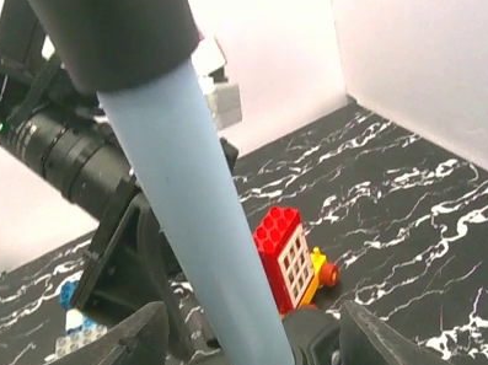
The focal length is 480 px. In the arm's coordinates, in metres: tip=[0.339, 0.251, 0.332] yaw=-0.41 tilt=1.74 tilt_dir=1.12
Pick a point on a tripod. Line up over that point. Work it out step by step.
Tripod: at (140, 21)
Where the gripper would land: below the image
Offset right in the image ~ 0.000 m
Offset up in the image ~ -0.004 m
Image right, in the arm's axes = (cos(yaw), sin(yaw)) = (cos(-0.41), sin(-0.41)) = (0.917, -0.399)
Image up, in the arm's axes = (-sin(yaw), cos(yaw)) = (0.399, 0.917)
Move = offset right * image right + offset up * image up = 0.000 * (0.917, -0.399) + (-0.004) * (0.399, 0.917) = (-0.002, -0.004) m
Goal = tip + move = (0.339, 0.251) + (-0.002, -0.004) = (0.337, 0.247) m
Length of the move = sqrt((-0.002)**2 + (-0.004)**2) = 0.004 m
Lined up to begin with (within 0.02 m)? 0.004 < 0.02, so yes
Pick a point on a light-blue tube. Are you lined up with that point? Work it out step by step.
Light-blue tube: at (160, 119)
Where the gripper would land: below the image
Offset right in the image ~ -0.003 m
Offset up in the image ~ -0.007 m (as if seen from straight overhead; perspective puts the point's pixel above the landing spot)
Image right, in the arm's axes = (cos(yaw), sin(yaw)) = (cos(-0.41), sin(-0.41)) = (0.917, -0.399)
Image up, in the arm's axes = (-sin(yaw), cos(yaw)) = (0.399, 0.917)
Move = offset right * image right + offset up * image up = -0.003 * (0.917, -0.399) + (-0.007) * (0.399, 0.917) = (-0.006, -0.005) m
Goal = tip + move = (0.339, 0.251) + (-0.006, -0.005) = (0.333, 0.246) m
Length of the move = sqrt((-0.006)**2 + (-0.005)**2) = 0.008 m
Lined up (within 0.02 m)? 0.008 < 0.02, so yes
